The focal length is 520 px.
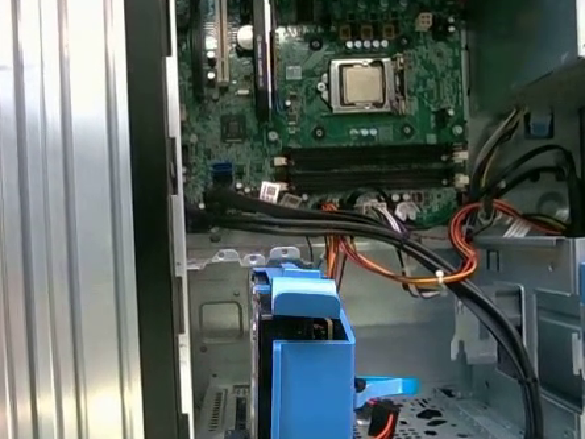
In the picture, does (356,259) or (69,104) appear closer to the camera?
(356,259)

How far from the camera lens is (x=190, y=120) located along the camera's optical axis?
1.426ft

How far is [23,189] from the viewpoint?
0.437 metres

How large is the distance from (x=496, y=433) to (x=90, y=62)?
1.437 feet

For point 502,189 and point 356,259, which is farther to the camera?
point 502,189

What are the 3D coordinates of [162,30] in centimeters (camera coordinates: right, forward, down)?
(-7.0, 28.3, -10.2)

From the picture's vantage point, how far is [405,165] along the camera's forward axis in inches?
17.61

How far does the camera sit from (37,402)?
436 millimetres

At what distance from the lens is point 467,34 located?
1.532ft

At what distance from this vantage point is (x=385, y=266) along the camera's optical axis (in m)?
0.463

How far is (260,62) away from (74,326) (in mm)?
271

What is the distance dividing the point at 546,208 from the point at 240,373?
0.997ft

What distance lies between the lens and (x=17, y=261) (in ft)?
1.424

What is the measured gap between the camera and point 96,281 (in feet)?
1.444

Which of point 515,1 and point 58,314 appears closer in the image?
point 515,1

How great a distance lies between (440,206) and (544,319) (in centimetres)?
13.9

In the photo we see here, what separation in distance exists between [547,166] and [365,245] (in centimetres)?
17.4

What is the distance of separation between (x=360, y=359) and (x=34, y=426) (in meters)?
0.293

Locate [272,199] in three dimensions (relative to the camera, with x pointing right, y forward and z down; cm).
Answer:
(-1.5, 37.1, -1.4)

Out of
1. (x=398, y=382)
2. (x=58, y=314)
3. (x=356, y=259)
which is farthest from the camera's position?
(x=58, y=314)

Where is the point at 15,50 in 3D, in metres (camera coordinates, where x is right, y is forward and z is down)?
(-0.240, 0.441, -0.146)

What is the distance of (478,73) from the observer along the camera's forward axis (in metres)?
0.452

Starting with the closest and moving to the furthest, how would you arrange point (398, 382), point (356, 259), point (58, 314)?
point (398, 382), point (356, 259), point (58, 314)
